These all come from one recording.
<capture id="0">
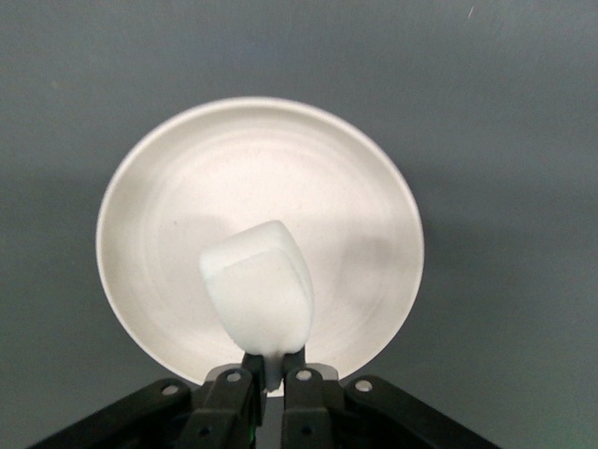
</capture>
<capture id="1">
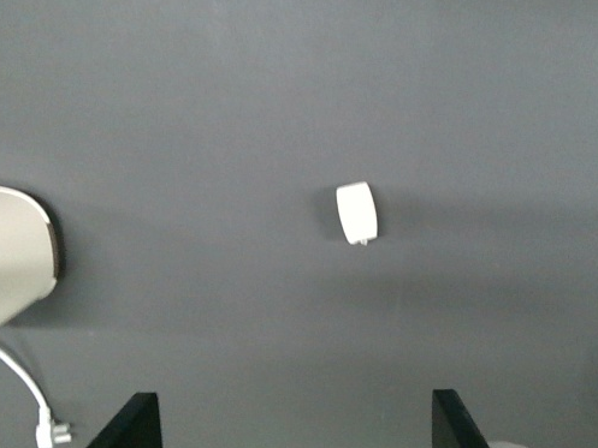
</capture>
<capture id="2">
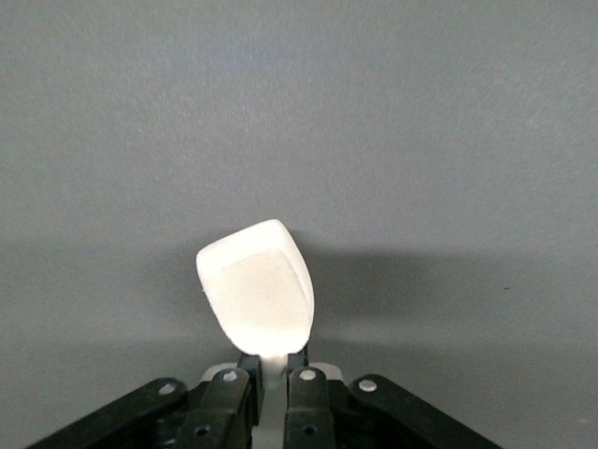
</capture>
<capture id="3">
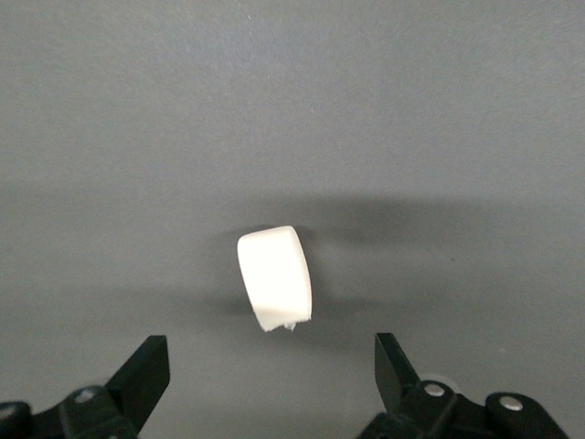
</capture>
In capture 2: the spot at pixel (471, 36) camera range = 0.162 m
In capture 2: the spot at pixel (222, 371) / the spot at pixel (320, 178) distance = 0.091 m
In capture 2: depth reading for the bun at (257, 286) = 0.136 m
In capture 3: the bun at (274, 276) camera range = 0.207 m
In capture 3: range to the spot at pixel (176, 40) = 0.206 m
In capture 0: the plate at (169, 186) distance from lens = 0.221 m
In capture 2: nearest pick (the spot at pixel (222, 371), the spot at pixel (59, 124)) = the spot at pixel (222, 371)
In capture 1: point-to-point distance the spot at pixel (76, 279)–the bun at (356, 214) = 0.351 m
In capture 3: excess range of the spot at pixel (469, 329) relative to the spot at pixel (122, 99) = 0.037 m
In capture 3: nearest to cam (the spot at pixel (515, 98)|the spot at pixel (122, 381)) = the spot at pixel (122, 381)
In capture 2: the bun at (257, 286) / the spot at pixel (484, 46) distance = 0.147 m
